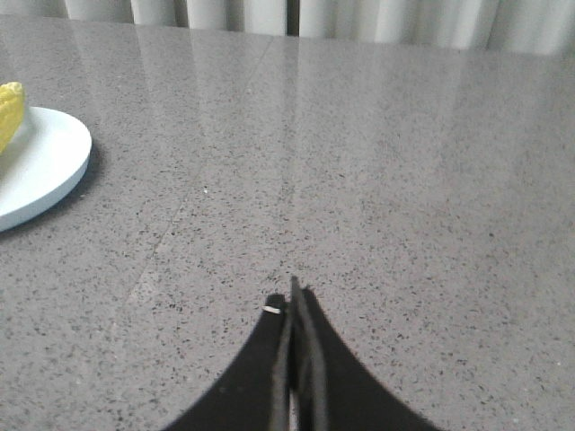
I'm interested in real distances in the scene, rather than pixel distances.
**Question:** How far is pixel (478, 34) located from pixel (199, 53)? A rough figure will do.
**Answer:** 400 millimetres.

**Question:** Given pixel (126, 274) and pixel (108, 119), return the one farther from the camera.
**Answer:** Pixel (108, 119).

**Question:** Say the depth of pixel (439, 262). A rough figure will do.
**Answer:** 304 millimetres.

